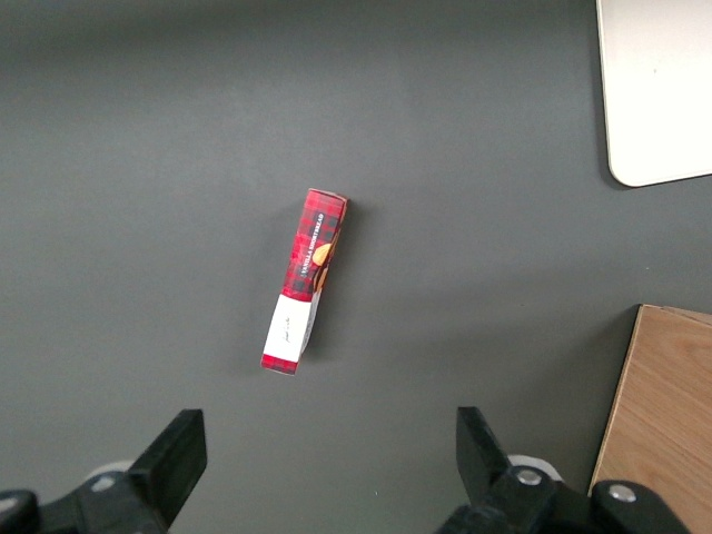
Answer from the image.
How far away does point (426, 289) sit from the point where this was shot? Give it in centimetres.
Roughly 56.1 centimetres from the viewpoint.
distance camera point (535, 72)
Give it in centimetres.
The depth is 51.1 centimetres.
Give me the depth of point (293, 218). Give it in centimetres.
It's roughly 56.5 centimetres from the lens.
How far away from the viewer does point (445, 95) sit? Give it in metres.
Point (445, 95) sits about 0.517 metres away.
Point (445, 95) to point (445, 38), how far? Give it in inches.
Roughly 2.5 inches.
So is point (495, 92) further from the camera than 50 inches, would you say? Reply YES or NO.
NO
